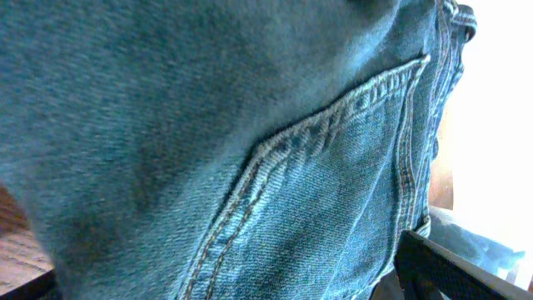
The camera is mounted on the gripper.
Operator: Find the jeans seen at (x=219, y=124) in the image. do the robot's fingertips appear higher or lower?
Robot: lower
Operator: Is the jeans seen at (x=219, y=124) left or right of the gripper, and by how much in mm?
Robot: left 9 millimeters
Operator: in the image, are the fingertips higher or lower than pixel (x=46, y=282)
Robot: higher
